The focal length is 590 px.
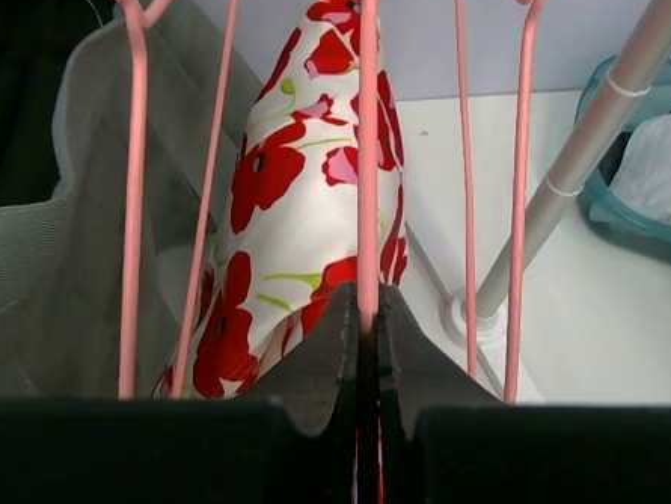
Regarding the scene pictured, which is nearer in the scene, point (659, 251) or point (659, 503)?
point (659, 503)

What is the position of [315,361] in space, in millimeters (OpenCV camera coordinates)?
(-3, 18, 98)

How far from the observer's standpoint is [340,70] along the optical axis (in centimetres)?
25.9

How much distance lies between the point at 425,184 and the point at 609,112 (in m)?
0.373

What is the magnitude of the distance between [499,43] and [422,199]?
20.0cm

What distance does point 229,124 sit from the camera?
0.471 metres

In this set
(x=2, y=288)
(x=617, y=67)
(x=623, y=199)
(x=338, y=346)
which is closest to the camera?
(x=338, y=346)

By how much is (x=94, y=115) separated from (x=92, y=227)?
0.093 meters

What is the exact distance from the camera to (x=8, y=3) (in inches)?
11.92

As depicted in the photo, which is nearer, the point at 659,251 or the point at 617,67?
the point at 617,67

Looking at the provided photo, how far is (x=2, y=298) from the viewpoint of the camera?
0.184m

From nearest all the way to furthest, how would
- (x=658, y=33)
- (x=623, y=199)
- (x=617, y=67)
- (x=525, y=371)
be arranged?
(x=658, y=33) → (x=617, y=67) → (x=525, y=371) → (x=623, y=199)

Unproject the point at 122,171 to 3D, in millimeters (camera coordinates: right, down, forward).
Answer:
(-112, -43, 320)

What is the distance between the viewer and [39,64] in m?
0.271

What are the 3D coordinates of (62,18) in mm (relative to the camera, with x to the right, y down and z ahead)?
(-124, -106, 272)

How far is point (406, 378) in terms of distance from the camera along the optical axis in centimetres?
8.6

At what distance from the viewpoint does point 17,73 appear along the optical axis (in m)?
0.279

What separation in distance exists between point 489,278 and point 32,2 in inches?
14.17

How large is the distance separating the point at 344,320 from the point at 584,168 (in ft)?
0.835

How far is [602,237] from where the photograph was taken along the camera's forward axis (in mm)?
630

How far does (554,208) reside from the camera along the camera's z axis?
0.355 meters

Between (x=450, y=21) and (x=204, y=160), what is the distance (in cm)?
31.3

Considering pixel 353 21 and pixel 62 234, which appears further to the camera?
pixel 353 21
